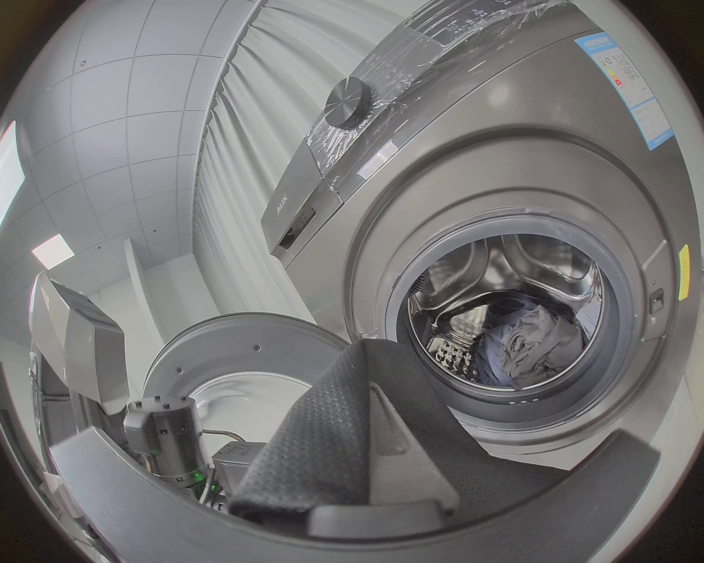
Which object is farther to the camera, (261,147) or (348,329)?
(261,147)

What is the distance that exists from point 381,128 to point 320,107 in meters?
0.90

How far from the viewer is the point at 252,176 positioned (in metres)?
1.15

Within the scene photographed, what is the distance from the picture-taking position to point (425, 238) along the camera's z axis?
0.622 ft

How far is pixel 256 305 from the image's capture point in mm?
1787

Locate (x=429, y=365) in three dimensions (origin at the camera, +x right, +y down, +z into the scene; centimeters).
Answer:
(14.0, 15.2, 31.3)

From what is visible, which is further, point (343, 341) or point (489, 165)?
point (343, 341)

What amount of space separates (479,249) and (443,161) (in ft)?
1.03

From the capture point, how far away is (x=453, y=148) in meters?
0.13

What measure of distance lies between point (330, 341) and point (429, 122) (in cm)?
29.4

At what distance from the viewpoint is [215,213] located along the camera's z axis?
1748 millimetres

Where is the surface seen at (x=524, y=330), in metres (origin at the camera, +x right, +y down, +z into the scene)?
(0.332, 0.095, 0.283)

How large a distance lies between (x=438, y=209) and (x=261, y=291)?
1703 mm

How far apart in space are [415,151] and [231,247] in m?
2.02

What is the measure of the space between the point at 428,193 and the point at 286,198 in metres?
0.22

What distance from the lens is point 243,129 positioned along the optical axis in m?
1.06

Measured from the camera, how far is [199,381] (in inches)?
8.23

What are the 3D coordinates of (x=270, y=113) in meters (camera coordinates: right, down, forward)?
(-0.507, -1.039, 0.880)

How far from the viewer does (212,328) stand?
0.759ft

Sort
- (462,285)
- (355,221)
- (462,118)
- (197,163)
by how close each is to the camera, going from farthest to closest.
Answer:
(197,163), (462,285), (355,221), (462,118)

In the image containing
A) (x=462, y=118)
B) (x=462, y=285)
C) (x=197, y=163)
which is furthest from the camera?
(x=197, y=163)

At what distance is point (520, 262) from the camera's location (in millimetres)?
331

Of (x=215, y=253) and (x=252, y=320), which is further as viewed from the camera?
(x=215, y=253)
